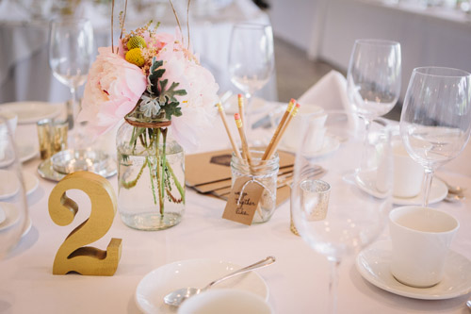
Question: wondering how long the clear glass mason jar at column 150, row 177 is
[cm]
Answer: 14.3

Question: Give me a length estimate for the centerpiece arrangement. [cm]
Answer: 27.0

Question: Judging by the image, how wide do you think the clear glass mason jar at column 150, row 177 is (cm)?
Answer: 9.2

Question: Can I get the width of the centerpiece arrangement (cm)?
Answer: 17.9

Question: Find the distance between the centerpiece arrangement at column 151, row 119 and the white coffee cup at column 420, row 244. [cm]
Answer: 37.8

